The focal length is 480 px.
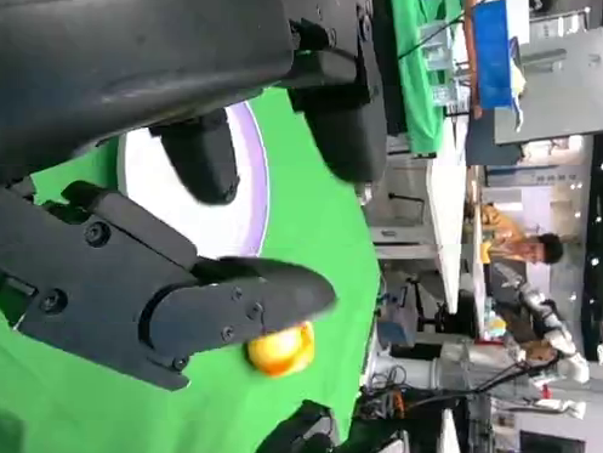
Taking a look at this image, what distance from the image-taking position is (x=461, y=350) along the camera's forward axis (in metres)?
2.58

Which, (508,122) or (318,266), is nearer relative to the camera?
(318,266)

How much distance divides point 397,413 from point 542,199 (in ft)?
12.67

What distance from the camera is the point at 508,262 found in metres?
2.63

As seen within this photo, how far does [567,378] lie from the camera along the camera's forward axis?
226.2cm

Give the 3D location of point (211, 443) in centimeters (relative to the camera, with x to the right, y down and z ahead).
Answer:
(-7.9, 19.1, 42.4)

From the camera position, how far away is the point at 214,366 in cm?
43.3

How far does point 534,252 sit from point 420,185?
4.147 feet

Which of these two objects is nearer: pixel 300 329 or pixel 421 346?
pixel 300 329

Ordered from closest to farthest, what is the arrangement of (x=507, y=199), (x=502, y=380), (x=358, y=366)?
1. (x=358, y=366)
2. (x=502, y=380)
3. (x=507, y=199)

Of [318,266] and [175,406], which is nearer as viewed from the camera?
[175,406]

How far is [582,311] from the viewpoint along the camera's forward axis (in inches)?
191.16

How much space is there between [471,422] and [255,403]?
274.1cm

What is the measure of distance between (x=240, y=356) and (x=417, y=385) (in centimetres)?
235.7

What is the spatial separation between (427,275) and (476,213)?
0.66 metres

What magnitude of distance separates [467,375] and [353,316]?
78.77 inches

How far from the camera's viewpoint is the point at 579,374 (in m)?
2.21

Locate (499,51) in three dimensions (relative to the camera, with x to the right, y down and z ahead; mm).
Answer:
(428, -380, 1013)

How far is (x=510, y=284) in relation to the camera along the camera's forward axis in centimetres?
244.9

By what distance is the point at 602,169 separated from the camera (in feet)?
17.04

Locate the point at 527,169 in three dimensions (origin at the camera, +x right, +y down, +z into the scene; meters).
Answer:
(2.680, -0.681, 5.629)

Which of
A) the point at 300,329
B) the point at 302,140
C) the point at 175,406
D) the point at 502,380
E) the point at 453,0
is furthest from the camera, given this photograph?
the point at 502,380

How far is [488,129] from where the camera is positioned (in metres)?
1.72
